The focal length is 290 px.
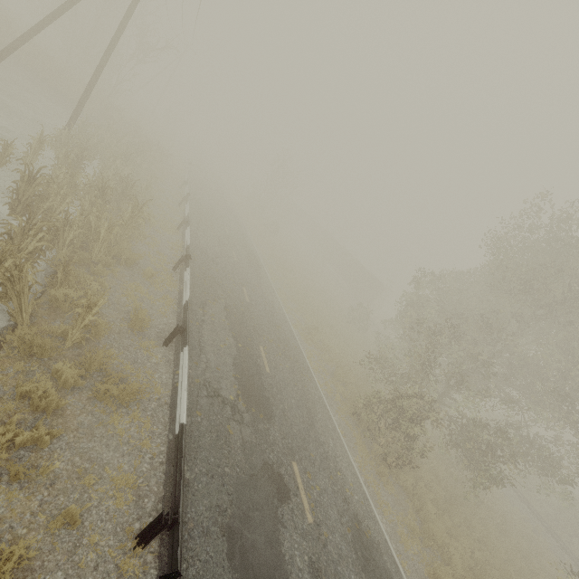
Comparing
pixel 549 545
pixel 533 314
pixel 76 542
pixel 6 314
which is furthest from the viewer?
pixel 549 545

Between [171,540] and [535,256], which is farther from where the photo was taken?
[535,256]

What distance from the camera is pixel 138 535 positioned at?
4832 mm

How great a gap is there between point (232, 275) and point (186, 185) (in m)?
12.0

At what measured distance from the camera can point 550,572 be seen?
54.4 feet

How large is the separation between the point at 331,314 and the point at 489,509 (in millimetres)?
17567

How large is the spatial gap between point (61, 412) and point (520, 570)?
813 inches

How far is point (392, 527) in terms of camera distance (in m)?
9.92

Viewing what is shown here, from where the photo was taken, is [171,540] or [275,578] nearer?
[171,540]

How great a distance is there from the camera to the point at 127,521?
16.4 feet

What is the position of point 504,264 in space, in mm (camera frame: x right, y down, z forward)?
(11898, -1378, 16031)

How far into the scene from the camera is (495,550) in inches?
523

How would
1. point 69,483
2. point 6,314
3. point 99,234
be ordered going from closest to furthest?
point 69,483, point 6,314, point 99,234

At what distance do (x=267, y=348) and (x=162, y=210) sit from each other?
37.5ft

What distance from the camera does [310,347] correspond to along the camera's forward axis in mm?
17766

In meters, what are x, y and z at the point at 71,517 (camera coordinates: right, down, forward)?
(-3.36, 3.52, 4.46)

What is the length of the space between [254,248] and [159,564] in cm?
2372

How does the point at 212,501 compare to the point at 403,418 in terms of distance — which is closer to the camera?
the point at 212,501

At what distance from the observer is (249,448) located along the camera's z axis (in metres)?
7.80

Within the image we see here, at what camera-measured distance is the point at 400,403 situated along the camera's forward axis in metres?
12.8

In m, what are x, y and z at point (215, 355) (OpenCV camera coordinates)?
(-2.54, 2.29, 9.97)

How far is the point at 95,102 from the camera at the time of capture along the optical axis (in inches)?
891
